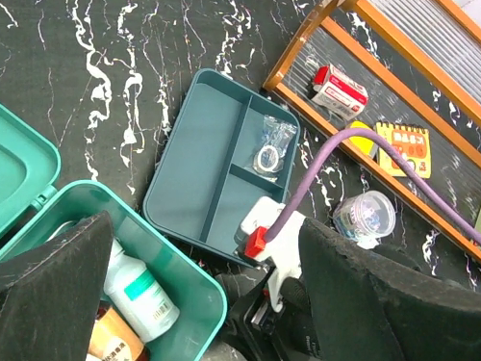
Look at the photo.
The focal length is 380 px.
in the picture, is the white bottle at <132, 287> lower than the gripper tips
Yes.
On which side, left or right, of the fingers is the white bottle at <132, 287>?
Left.
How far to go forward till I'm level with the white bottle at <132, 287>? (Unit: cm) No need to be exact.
6 cm.
